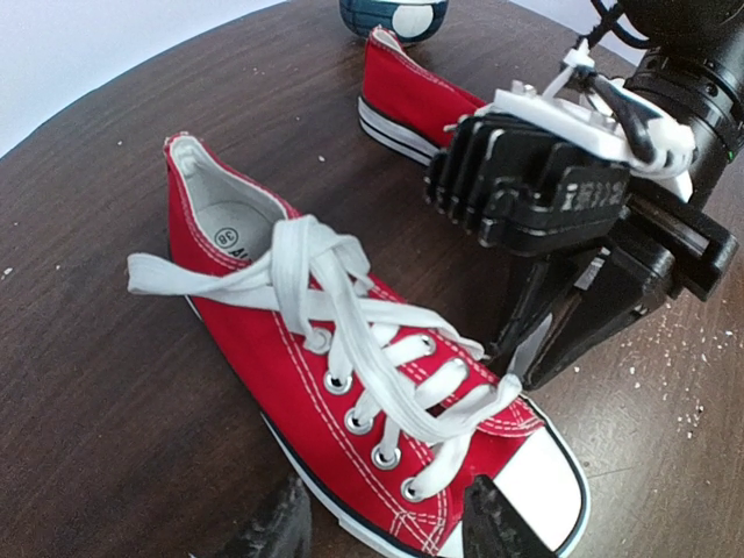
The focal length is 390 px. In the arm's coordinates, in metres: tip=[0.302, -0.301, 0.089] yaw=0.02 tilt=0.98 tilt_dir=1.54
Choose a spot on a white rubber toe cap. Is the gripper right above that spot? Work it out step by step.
White rubber toe cap: pixel (541, 483)
Going straight down, the gripper lands at: (377, 497)
Error right in the picture ≈ 0.061 m
Error up in the picture ≈ 0.002 m
Picture right, in the arm's axes = (cos(yaw), sin(yaw)) = (cos(0.02), sin(0.02)) = (1.000, 0.020)
Picture up, in the arm's axes = (-sin(yaw), cos(yaw)) = (-0.020, 1.000)
Move = error right * picture right + error up * picture up = 0.061 * (1.000, 0.020) + 0.002 * (-0.020, 1.000) = (0.061, 0.003) m
Target = tip + move = (0.302, -0.301) + (0.061, 0.003) = (0.363, -0.298) m
Length of the move = sqrt(0.061^2 + 0.003^2) = 0.061 m
Lined up (within 0.02 m)? 0.061 >= 0.02, so no
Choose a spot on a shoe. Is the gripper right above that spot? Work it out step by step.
Shoe: pixel (386, 413)
Going straight down, the gripper lands at: (377, 497)
Error right in the picture ≈ 0.002 m
Error up in the picture ≈ 0.029 m
Picture right, in the arm's axes = (cos(yaw), sin(yaw)) = (cos(0.02), sin(0.02)) = (1.000, 0.020)
Picture up, in the arm's axes = (-sin(yaw), cos(yaw)) = (-0.020, 1.000)
Move = error right * picture right + error up * picture up = 0.002 * (1.000, 0.020) + 0.029 * (-0.020, 1.000) = (0.001, 0.029) m
Target = tip + move = (0.302, -0.301) + (0.001, 0.029) = (0.303, -0.272) m
Length of the move = sqrt(0.001^2 + 0.029^2) = 0.029 m
Lined up (within 0.02 m)? 0.029 >= 0.02, so no
